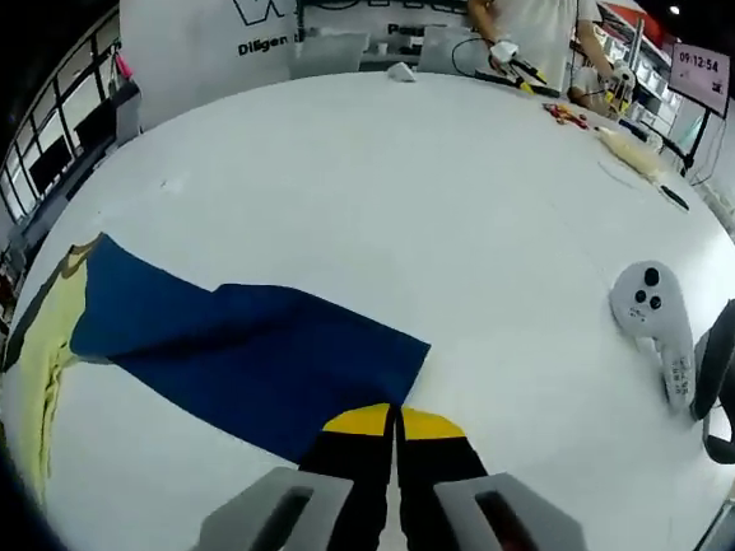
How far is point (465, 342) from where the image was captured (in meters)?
0.15

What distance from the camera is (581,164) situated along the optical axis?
29.8 cm

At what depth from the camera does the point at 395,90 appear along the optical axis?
19.02 inches

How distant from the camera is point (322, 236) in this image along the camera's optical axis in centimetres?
20.3

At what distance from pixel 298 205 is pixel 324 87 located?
507mm

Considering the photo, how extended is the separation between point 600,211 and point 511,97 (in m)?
0.52

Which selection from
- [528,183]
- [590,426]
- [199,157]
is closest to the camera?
[590,426]

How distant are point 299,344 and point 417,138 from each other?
29.1 centimetres

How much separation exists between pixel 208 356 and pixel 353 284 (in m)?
0.11

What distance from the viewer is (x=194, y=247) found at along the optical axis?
0.21m

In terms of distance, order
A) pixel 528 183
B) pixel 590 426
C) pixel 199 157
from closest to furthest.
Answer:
pixel 590 426
pixel 528 183
pixel 199 157

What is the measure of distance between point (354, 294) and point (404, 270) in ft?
0.12

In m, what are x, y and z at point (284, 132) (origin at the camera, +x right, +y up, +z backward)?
(-0.126, 0.211, -0.346)

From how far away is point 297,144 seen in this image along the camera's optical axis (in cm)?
31.4

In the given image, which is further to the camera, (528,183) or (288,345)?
(528,183)

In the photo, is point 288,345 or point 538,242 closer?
point 288,345

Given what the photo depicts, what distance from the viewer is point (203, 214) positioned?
0.775 ft

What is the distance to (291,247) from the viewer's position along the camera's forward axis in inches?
7.80

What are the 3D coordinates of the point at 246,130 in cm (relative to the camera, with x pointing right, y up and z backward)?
(-21.1, 24.8, -37.8)

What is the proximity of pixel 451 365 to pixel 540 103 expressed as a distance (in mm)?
819

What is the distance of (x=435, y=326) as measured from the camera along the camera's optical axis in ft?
0.50

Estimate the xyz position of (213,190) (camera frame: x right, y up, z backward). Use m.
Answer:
(-0.179, 0.099, -0.263)

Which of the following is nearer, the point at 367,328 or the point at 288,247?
the point at 367,328
